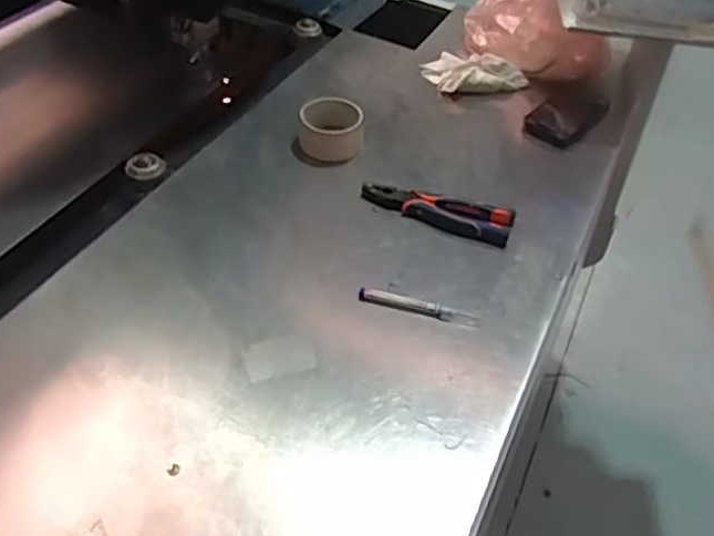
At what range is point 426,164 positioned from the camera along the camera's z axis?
3.167 feet

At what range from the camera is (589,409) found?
5.415ft

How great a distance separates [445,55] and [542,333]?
540 millimetres

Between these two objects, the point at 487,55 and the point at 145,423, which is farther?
the point at 487,55

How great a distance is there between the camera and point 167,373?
73.4 cm

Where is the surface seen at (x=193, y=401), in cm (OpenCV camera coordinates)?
(-15.1, 12.3, 71.5)

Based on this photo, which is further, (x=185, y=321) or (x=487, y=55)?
(x=487, y=55)

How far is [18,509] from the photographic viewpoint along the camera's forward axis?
64.7cm

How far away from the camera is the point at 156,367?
738 millimetres

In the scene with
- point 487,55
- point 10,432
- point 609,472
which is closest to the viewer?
point 10,432

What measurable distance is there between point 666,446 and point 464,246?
0.999m

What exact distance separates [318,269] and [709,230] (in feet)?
4.809

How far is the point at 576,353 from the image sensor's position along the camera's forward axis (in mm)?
1734

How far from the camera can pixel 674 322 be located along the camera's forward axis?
1.737 m

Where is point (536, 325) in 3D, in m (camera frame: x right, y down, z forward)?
(0.197, 0.062, 0.778)

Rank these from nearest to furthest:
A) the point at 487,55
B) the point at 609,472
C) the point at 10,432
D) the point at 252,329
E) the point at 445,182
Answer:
the point at 10,432
the point at 252,329
the point at 445,182
the point at 487,55
the point at 609,472

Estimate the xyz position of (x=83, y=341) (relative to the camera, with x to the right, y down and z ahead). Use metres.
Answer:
(-0.264, 0.070, 0.752)

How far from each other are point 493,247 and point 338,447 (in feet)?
1.031

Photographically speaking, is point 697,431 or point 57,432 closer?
point 57,432

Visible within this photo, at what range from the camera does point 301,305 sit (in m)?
0.788

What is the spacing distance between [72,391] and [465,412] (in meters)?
0.370

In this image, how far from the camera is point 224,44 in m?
1.184

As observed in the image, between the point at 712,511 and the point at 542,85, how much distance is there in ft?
3.220
